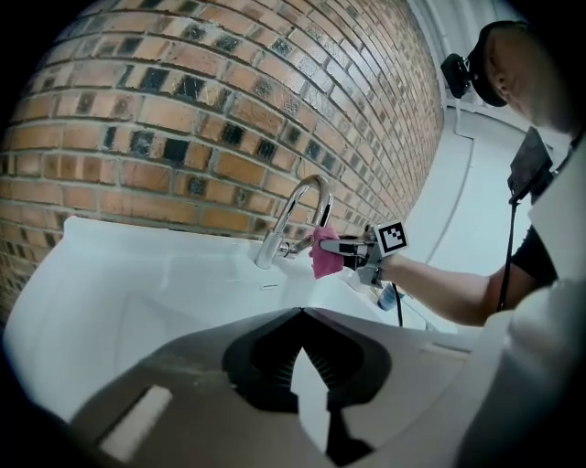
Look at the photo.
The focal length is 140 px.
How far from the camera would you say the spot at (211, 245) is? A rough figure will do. 305 millimetres
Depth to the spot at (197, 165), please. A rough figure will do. 226 millimetres
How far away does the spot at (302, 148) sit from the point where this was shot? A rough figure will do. 319 millimetres
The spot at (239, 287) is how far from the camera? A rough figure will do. 283 millimetres
